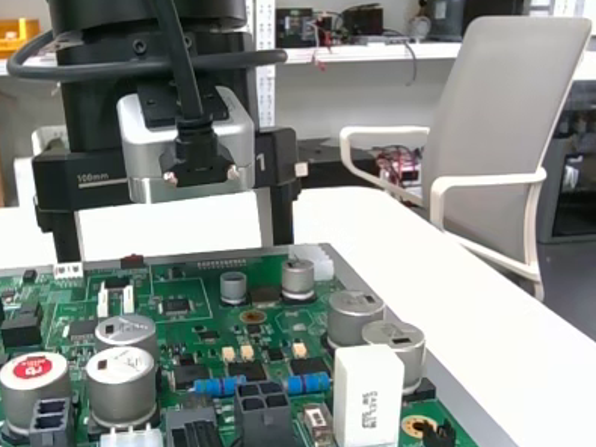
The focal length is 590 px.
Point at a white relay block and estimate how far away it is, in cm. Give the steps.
Location: (368, 391)
Opposite edges: (334, 402), (400, 402)
Size in the image = 400 - 334 = 66 px
True size ≈ 1.7 cm
Distance = focal length × true size / size in the image = 590 × 1.7 / 66 = 15.2 cm
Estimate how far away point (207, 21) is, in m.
0.271
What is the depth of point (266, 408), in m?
0.150
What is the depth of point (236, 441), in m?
0.159
